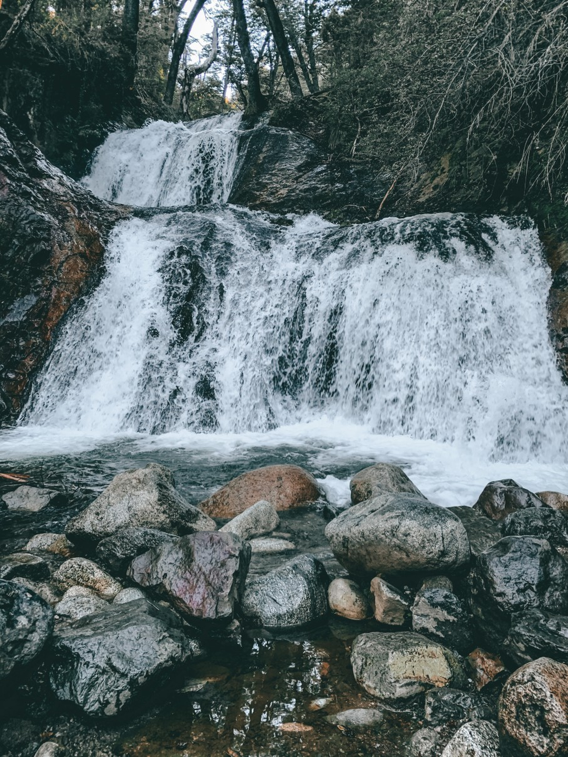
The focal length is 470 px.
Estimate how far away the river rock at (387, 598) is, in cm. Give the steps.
Edge pixels: (383, 579), (383, 623)
Physical span: about 26.1 cm
Span in the image = 623 - 579 = 44 px
Distance = focal length * physical span / span in the image = 470 * 26.1 / 44 = 278.8 cm
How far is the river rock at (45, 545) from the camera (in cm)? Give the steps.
Edge pixels: (26, 544), (73, 551)
Physical span: about 35.7 cm
Span in the image = sqrt((73 - 26)^2 + (551 - 544)^2) = 48 px
Distance = focal length * physical span / span in the image = 470 * 35.7 / 48 = 349.6 cm
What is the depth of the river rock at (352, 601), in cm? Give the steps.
Edge pixels: (328, 601), (368, 601)
Physical span: about 24.8 cm
Span in the image = 368 - 328 = 40 px
Distance = focal length * physical span / span in the image = 470 * 24.8 / 40 = 291.4 cm
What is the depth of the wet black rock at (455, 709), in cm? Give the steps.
Edge pixels: (424, 715), (493, 708)
Physical span: about 30.2 cm
Span in the image = sqrt((493 - 424)^2 + (715 - 708)^2) = 69 px
Distance = focal length * physical span / span in the image = 470 * 30.2 / 69 = 205.7 cm
